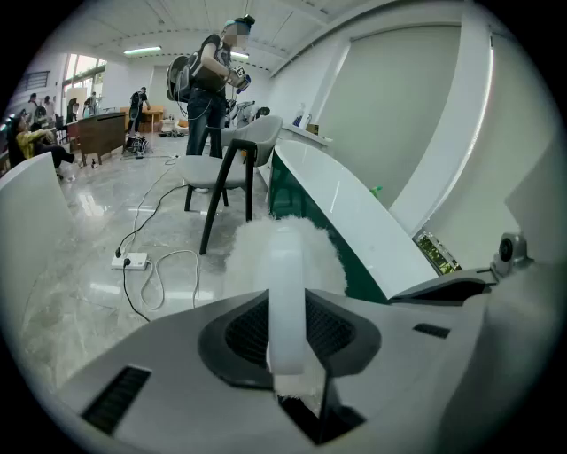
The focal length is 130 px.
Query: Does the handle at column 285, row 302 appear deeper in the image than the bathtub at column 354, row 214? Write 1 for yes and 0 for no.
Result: 0
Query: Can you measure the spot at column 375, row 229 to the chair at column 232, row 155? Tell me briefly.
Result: Around 86.9 centimetres.
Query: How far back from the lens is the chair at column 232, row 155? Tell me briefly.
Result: Roughly 46.5 centimetres from the viewpoint.
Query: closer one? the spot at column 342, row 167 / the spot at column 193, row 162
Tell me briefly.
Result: Closer: the spot at column 193, row 162
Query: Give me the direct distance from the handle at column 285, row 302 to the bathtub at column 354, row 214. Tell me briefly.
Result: Best guess: 90.0 centimetres.
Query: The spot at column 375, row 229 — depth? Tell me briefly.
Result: Close to 74.4 centimetres.
